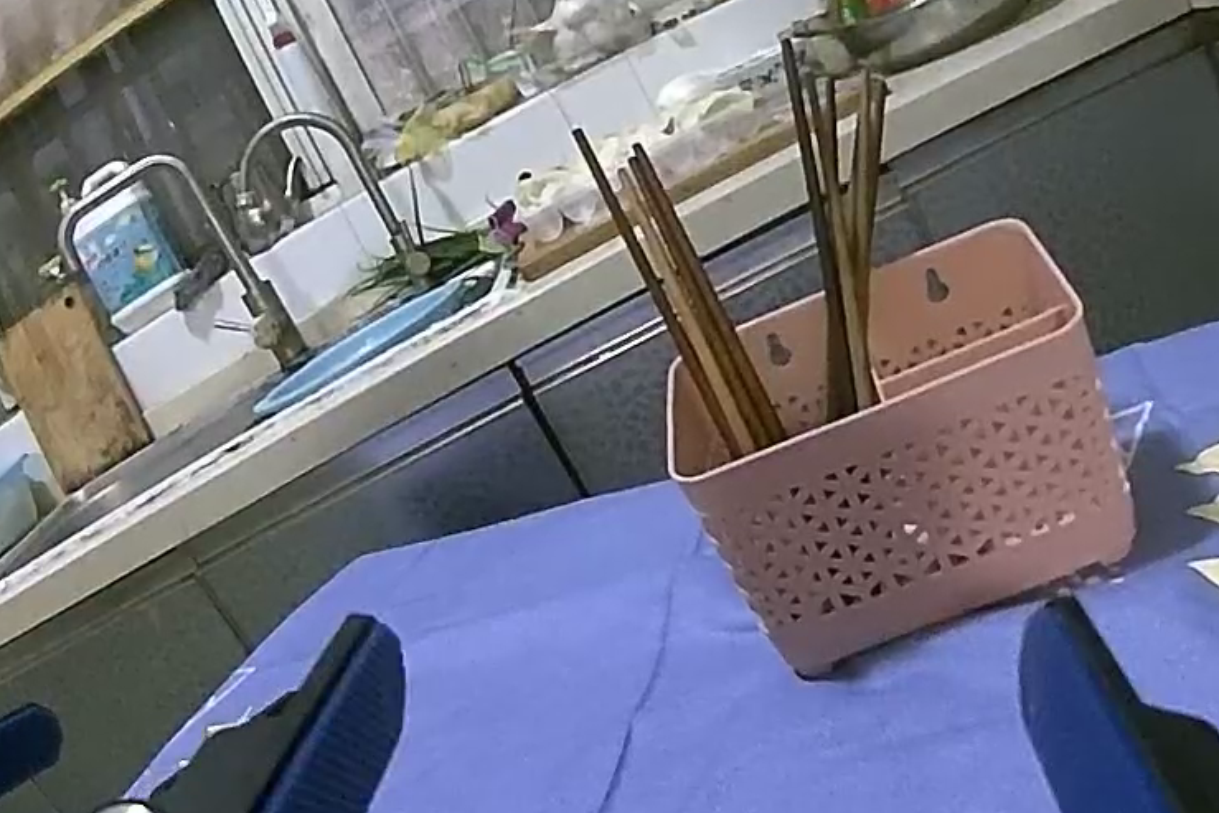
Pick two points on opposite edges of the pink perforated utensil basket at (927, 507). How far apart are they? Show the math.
Actual size ≈ 15.7 cm
Edge pixels: (706, 530), (1098, 373)
Apparent size = sqrt((1098 - 706)^2 + (530 - 373)^2) = 422 px
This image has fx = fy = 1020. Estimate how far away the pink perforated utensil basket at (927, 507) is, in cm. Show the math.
Depth = focal length * actual size / apparent size = 1020 * 15.7 / 422 = 37.9 cm
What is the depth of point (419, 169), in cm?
134.1
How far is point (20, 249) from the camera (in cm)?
135.1
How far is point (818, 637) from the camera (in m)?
0.40
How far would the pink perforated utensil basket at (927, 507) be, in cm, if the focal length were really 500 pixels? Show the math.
Depth = focal length * actual size / apparent size = 500 * 15.7 / 422 = 18.6 cm
